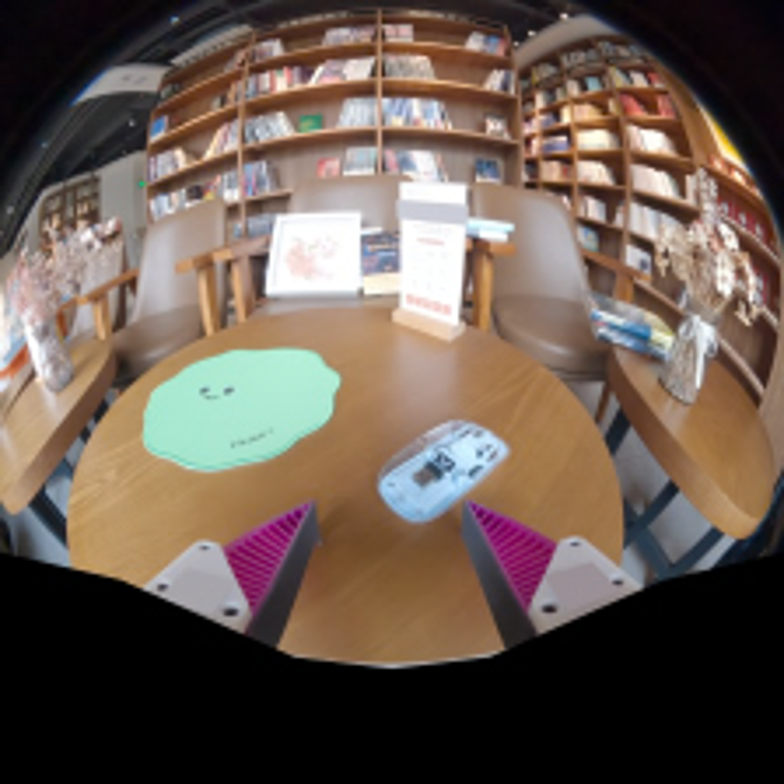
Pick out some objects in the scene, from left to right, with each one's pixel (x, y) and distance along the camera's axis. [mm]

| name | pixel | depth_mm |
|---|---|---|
| brown leather chair | [166, 316] | 861 |
| green mouse pad | [232, 407] | 298 |
| white framed picture | [309, 253] | 884 |
| brown leather chair | [372, 197] | 915 |
| dark book | [379, 250] | 890 |
| white sign with wooden base | [432, 215] | 359 |
| dark book | [488, 169] | 1538 |
| brown leather chair | [540, 288] | 978 |

